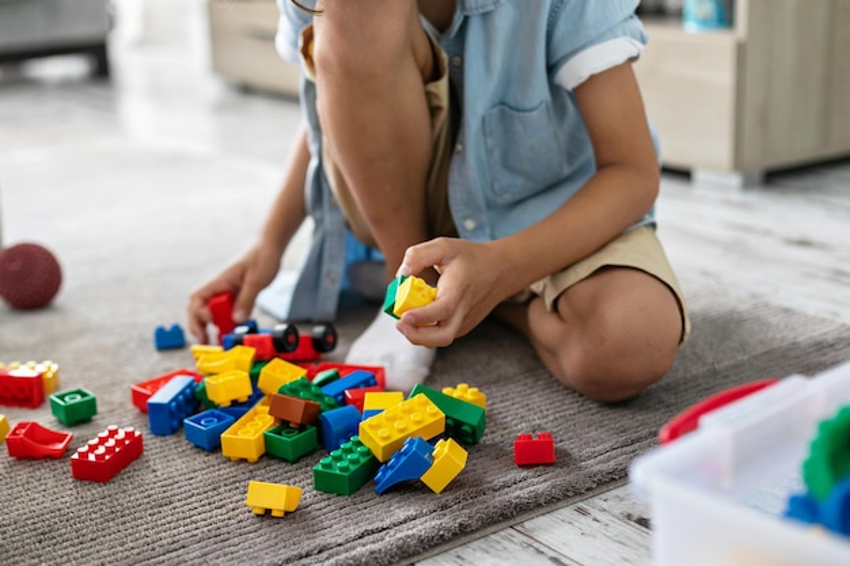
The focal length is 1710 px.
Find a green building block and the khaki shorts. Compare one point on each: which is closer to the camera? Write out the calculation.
Green building block: at (456, 414), depth: about 127.5 cm
Khaki shorts: at (441, 219), depth: about 148.5 cm
Comparison: 127.5 < 148.5
Answer: green building block
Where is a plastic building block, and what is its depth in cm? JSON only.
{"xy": [402, 425], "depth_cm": 123.8}
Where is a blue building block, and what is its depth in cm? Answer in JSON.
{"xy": [171, 405], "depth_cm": 132.8}
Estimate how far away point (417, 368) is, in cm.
140.5
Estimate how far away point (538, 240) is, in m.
1.332
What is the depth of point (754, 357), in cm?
143.1
